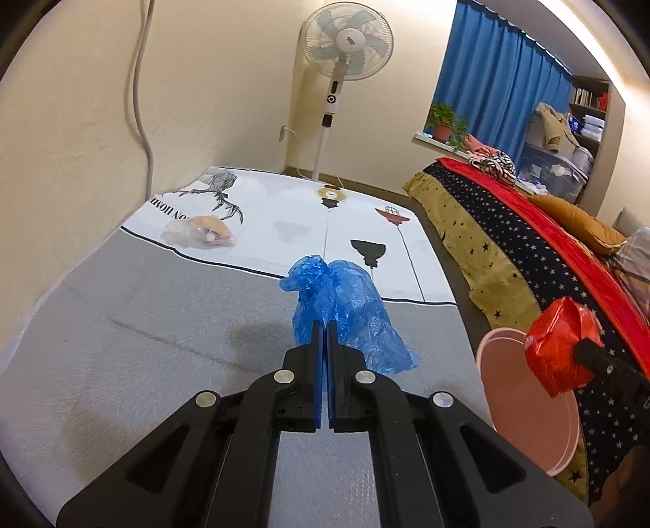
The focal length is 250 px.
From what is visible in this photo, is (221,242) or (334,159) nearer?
(221,242)

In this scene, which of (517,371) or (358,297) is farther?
(517,371)

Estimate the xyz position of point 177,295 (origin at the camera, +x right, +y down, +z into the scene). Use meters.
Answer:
(-0.152, 0.030, 0.225)

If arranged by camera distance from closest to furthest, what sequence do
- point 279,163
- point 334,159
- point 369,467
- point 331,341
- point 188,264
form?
point 331,341, point 369,467, point 188,264, point 279,163, point 334,159

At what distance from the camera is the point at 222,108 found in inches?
17.77

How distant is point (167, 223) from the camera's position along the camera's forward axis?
0.306 metres

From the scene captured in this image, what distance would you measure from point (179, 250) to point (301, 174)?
51.26 inches

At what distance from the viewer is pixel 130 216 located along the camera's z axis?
0.275 meters

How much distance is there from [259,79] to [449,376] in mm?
844

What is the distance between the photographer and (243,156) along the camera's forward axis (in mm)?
715

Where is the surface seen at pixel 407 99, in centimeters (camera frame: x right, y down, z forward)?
(49.1, -98.8, 119.2)

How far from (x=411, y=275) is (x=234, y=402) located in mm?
312

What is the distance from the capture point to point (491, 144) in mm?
1757

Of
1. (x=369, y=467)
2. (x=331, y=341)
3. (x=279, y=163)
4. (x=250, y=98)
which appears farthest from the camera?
(x=279, y=163)

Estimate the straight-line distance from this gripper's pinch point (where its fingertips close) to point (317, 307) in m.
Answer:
0.015

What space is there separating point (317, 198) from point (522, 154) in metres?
2.531

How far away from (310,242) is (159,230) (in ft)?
0.715

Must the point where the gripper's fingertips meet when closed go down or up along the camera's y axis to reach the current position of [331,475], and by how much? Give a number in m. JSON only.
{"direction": "down", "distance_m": 0.111}

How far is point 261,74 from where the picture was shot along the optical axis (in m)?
0.591

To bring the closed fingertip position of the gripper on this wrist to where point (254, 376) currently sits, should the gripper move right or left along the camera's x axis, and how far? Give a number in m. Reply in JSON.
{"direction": "left", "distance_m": 0.057}

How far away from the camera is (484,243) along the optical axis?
56.0 centimetres

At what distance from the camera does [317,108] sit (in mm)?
1267

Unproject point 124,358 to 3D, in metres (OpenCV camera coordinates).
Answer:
(-0.171, 0.079, 0.151)

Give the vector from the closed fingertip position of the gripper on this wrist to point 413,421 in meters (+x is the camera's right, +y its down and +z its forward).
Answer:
(0.028, 0.014, -0.066)

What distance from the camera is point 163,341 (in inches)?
7.07

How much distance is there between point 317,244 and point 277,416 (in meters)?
0.303
